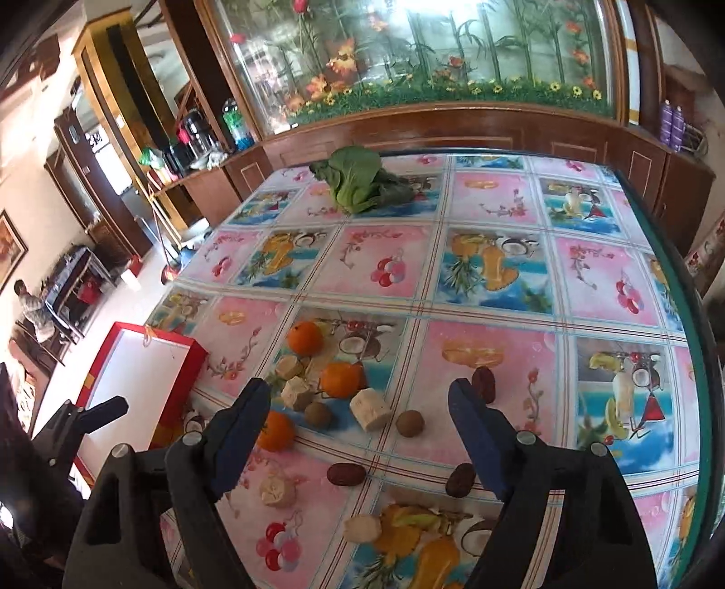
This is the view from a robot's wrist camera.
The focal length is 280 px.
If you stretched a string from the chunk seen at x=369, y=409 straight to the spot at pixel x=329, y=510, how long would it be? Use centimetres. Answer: 8.8 cm.
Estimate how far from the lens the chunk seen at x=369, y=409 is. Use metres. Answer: 0.195 m.
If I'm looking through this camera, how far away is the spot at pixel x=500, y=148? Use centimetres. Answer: 92.9 cm.
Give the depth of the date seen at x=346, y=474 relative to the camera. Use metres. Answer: 0.175 m.
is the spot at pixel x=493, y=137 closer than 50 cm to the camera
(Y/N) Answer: N.
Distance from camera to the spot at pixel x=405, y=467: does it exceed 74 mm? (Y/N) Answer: Y.
